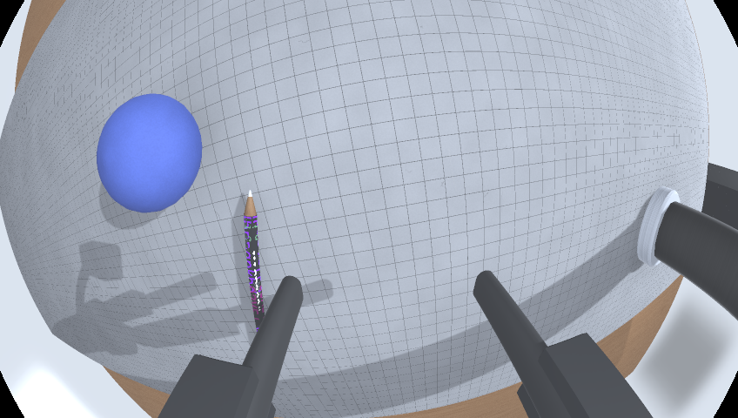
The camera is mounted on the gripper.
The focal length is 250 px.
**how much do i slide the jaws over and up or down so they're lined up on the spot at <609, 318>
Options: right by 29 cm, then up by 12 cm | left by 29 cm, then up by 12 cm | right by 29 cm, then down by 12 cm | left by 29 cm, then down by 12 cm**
right by 29 cm, then down by 12 cm

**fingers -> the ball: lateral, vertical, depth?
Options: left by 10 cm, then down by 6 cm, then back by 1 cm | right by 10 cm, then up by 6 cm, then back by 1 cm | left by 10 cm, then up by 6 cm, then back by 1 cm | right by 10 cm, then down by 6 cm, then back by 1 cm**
left by 10 cm, then up by 6 cm, then back by 1 cm

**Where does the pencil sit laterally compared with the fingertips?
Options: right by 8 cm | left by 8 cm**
left by 8 cm

